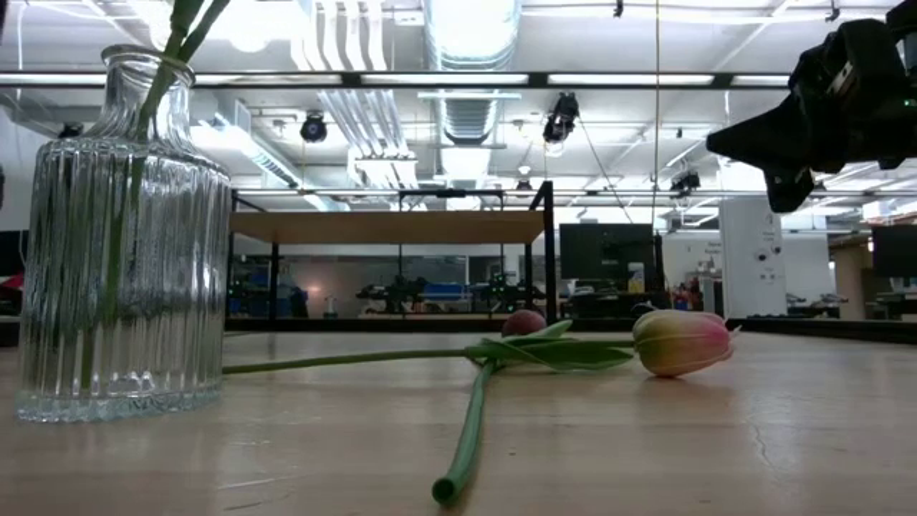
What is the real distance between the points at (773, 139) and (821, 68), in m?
0.09
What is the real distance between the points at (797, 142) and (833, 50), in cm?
6.9
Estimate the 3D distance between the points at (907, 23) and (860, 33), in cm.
12.2
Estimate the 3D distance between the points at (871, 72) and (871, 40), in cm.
2.8
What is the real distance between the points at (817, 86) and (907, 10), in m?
0.08
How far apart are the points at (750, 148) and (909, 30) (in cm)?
15.6
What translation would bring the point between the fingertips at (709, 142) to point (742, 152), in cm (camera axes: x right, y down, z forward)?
2.4, 1.1, -1.0
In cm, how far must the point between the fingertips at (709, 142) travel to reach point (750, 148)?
3.3
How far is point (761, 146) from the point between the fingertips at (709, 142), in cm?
4.1
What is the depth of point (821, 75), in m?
0.41
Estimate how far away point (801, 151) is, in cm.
38.1
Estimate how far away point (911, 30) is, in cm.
38.5
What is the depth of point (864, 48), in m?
0.32
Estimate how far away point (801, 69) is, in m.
0.43
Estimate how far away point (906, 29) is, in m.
0.39
